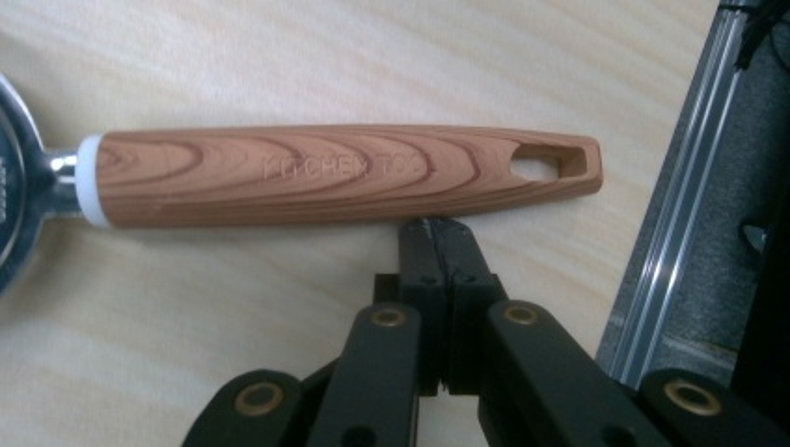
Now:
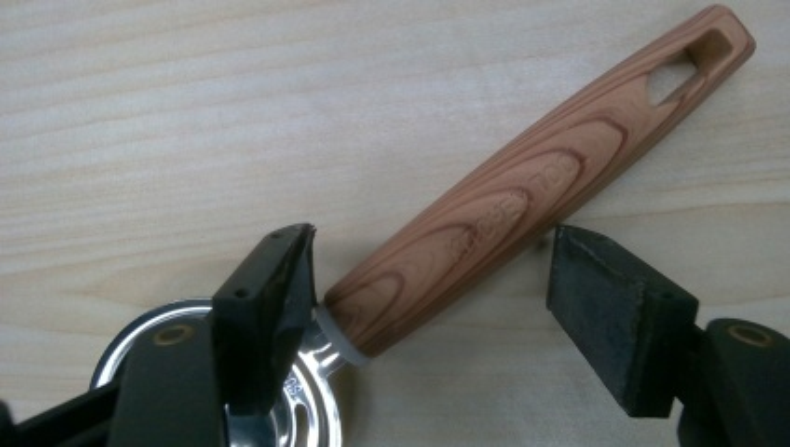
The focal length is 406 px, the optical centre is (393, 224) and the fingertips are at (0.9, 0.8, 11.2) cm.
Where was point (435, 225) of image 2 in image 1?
[270, 137]
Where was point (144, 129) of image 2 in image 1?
out of view
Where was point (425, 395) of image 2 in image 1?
[171, 310]
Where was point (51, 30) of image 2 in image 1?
out of view
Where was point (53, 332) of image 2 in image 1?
out of view
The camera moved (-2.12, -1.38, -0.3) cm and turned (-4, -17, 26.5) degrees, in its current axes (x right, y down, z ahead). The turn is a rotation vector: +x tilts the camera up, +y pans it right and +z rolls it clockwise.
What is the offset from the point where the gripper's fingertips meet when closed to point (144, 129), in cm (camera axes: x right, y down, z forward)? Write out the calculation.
Same point in image 1: out of view, so can't triangulate
Depth by eye ≈ 12.6 cm
Right of the camera = (x - centre x) * depth / focal length = (144 - 393) * 12.6 / 406 = -7.7 cm
Down from the camera = (y - centre y) * depth / focal length = (129 - 224) * 12.6 / 406 = -2.9 cm
Offset = (right, down, depth) - fingertips = (-7.7, -2.9, 12.6) - (0.9, 0.8, 11.2) = (-8.6, -3.7, 1.4) cm
Between the fingers? no
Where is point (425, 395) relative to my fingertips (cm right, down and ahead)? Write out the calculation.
Same point in image 1: (171, 310)
Lens distortion: small
Corrected for the turn = (171, 310) rotated by (4, 17, -26.5) degrees = (355, 330)
Disparity in x = 355 - 425 = -70 px
Pixels from centre = 355 - 393 = -38 px
Depth = (focal length * move right - pixels from centre * move ahead) / disparity = (406 * (-2.12) - (-38) * (-0.3)) / (-70) = (-860.72 - 11.4) / (-70) = -872.12 / (-70) = 12.5 cm
Right of the camera = (x - centre x) * depth / focal length = (425 - 393) * 12.5 / 406 = 1.0 cm
Down from the camera = (y - centre y) * depth / focal length = (395 - 224) * 12.5 / 406 = 5.3 cm
Offset = (right, down, depth) - fingertips = (1.0, 5.3, 12.5) - (0.9, 0.8, 11.2) = (0.1, 4.5, 1.3) cm
Between the fingers? no
